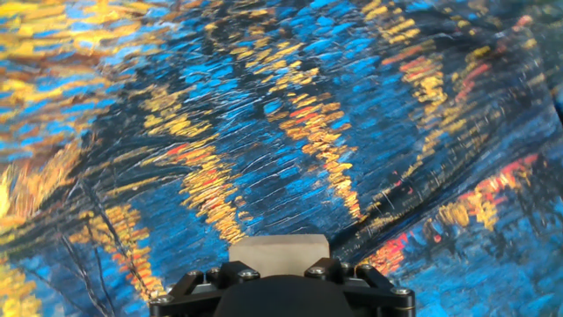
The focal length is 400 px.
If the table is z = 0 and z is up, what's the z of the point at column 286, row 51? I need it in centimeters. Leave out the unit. 0.0
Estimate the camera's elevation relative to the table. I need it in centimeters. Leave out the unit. 45.7
